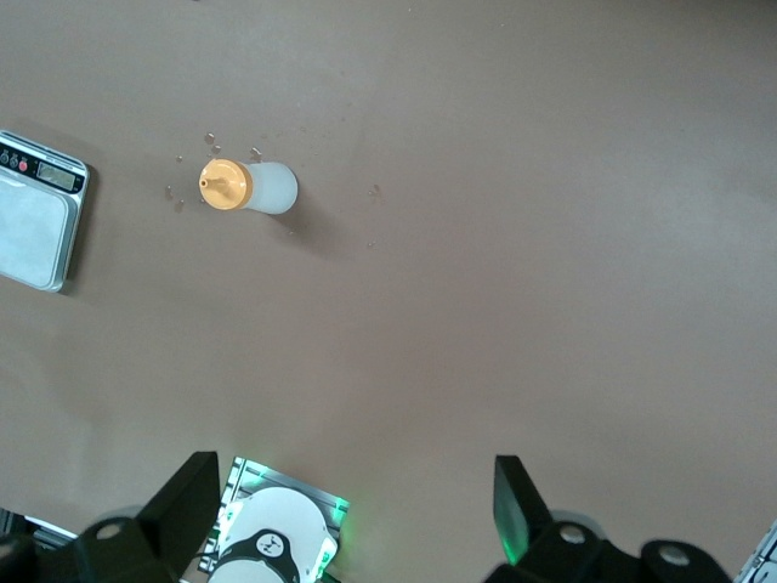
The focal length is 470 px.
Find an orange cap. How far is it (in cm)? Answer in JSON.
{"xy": [225, 179], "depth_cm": 49.7}
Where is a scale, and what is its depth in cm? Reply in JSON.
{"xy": [44, 182], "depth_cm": 66.5}
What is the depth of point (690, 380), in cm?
65.2
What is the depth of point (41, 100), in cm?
66.6
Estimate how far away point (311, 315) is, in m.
0.688
